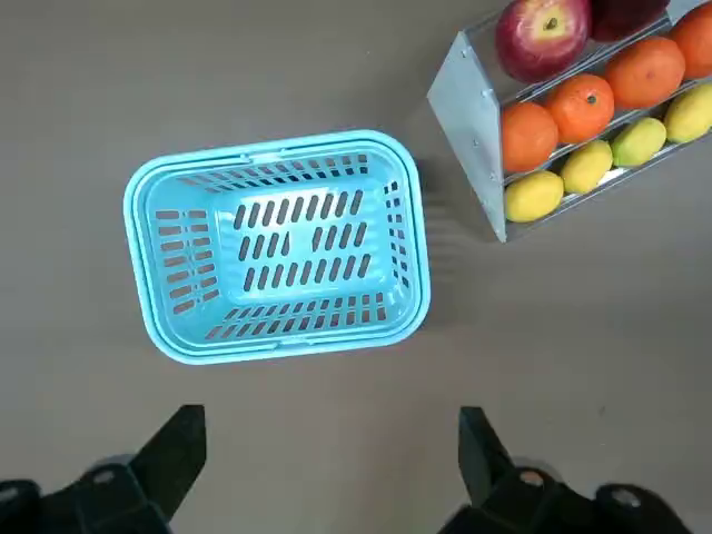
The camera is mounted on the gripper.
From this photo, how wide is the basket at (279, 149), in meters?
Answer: 0.321 meters
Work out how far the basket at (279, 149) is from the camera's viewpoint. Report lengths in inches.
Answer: 17.9 inches
